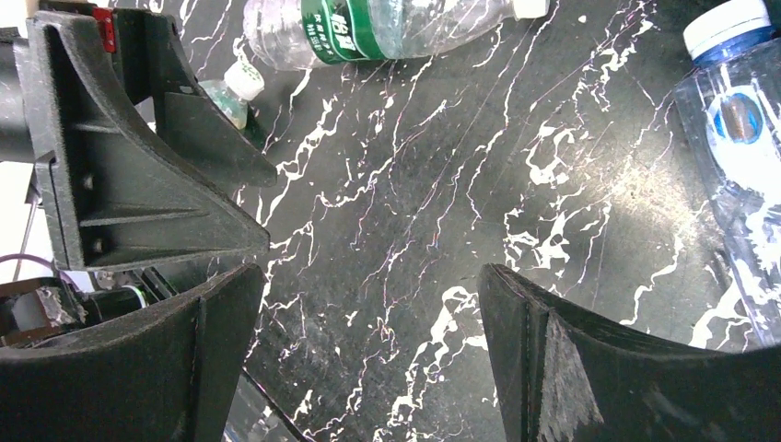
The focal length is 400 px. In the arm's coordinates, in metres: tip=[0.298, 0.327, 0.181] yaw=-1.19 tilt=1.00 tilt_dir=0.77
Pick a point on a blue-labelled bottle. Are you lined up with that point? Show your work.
Blue-labelled bottle: at (728, 96)
Where the gripper would land if it went straight down: (487, 250)
Gap right in the image ≈ 0.137 m
Gap up in the image ≈ 0.089 m
Image right, in the arm's axes = (cos(yaw), sin(yaw)) = (cos(-1.19), sin(-1.19)) = (0.372, -0.928)
Image up, in the arm's axes = (-sin(yaw), cos(yaw)) = (0.928, 0.372)
Move = gap right × image right + gap up × image up = 0.137 × (0.372, -0.928) + 0.089 × (0.928, 0.372) = (0.134, -0.094) m
New position = tip + move = (0.298, 0.327) + (0.134, -0.094) = (0.432, 0.233) m
Distance to move = √(0.134² + (-0.094)²) = 0.164 m
Lined up (within 0.02 m)? 0.164 ≥ 0.02, so no
